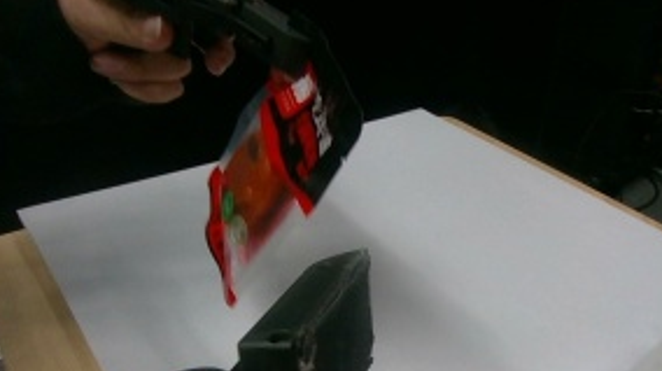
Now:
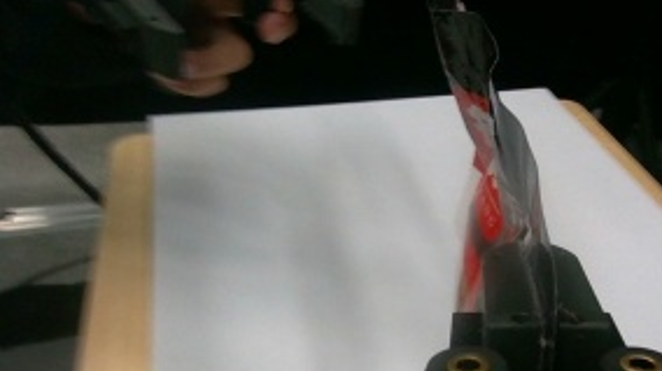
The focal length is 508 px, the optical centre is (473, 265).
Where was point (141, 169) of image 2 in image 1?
[22, 267]
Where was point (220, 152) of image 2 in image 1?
[120, 227]
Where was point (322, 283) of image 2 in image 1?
hidden
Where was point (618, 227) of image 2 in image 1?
[537, 203]
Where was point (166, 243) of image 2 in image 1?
[99, 327]
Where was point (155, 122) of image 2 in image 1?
[23, 215]
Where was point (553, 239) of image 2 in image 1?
[488, 225]
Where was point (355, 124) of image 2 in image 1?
hidden
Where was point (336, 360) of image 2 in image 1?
out of view
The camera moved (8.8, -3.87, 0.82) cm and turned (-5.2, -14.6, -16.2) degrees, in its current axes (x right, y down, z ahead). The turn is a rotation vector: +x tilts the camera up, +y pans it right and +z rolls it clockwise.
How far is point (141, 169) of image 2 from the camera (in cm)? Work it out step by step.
Match in image 1: (22, 267)
Lens distortion: small
Without the rotation = (22, 267) rotated by (5.2, 14.6, 16.2) degrees = (229, 133)
Shift in x = 229 − 141 = 88 px
Pixels from centre = 229 − 473 = -244 px
Depth = (focal length × move right − pixels from centre × move ahead) / shift = (508 × 8.8 − (-244) × 0.82) / 88 = (4470.4 − (-200.08)) / 88 = 4670.48 / 88 = 53.1 cm
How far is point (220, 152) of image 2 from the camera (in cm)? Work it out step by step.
Match in image 1: (120, 227)
Lens distortion: small
Without the rotation = (120, 227) rotated by (5.2, 14.6, 16.2) degrees = (307, 118)
Shift in x = 307 − 220 = 87 px
Pixels from centre = 307 − 473 = -166 px
Depth = (focal length × move right − pixels from centre × move ahead) / shift = (508 × 8.8 − (-166) × 0.82) / 87 = (4470.4 − (-136.12)) / 87 = 4606.52 / 87 = 52.9 cm
